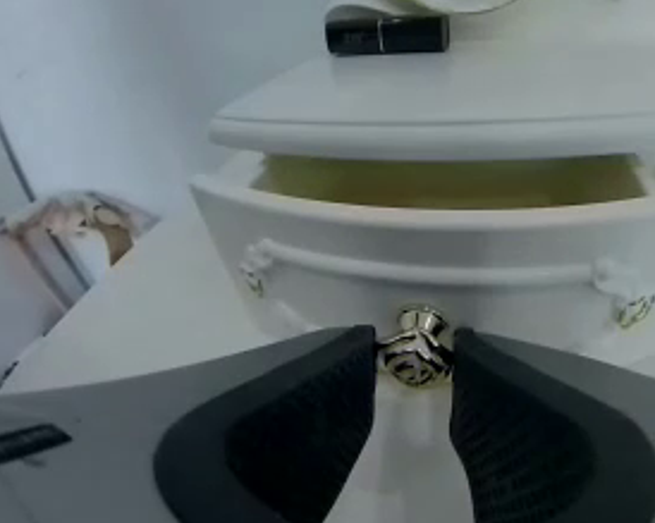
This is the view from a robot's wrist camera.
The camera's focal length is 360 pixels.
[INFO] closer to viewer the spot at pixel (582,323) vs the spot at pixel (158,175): The spot at pixel (582,323)
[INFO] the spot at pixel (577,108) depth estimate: 84 mm
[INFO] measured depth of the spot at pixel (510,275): 98 mm
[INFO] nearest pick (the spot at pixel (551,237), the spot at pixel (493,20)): The spot at pixel (551,237)
